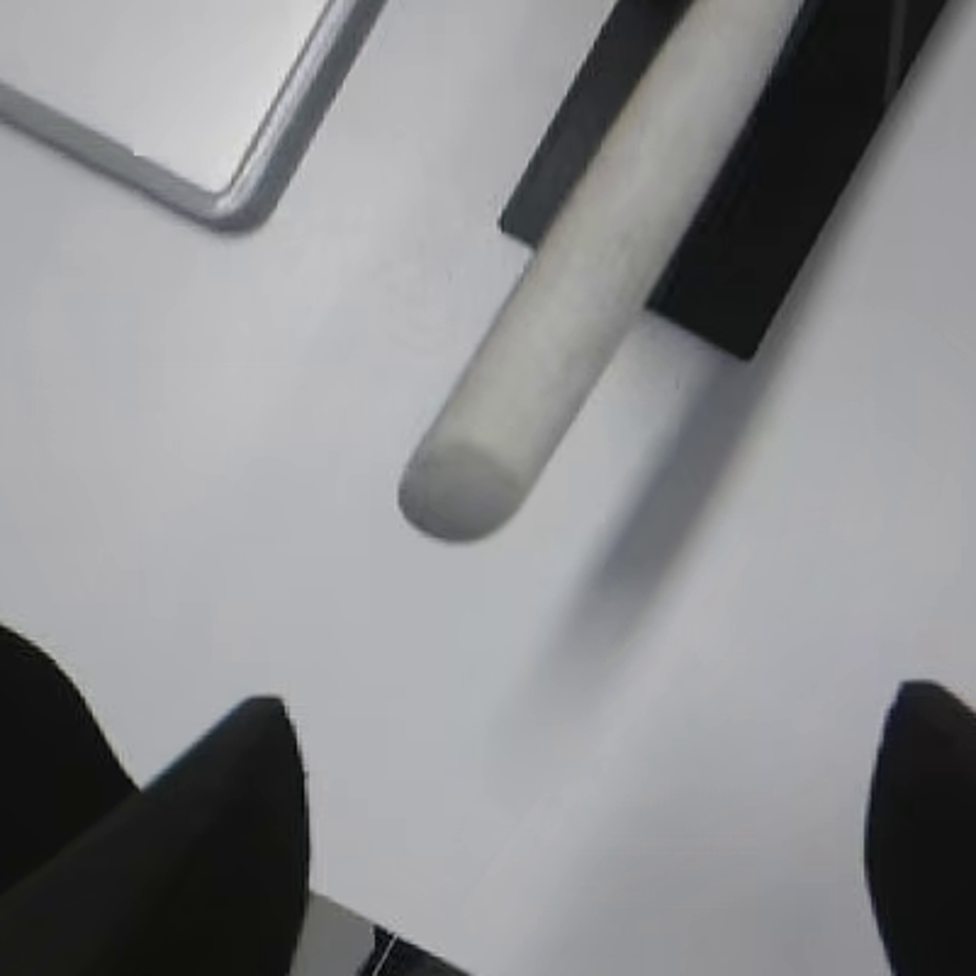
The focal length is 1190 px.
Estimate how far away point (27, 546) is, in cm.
32.0
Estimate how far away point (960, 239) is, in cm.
32.4
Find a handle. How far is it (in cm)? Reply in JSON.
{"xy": [604, 256], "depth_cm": 17.9}
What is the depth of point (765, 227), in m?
0.320
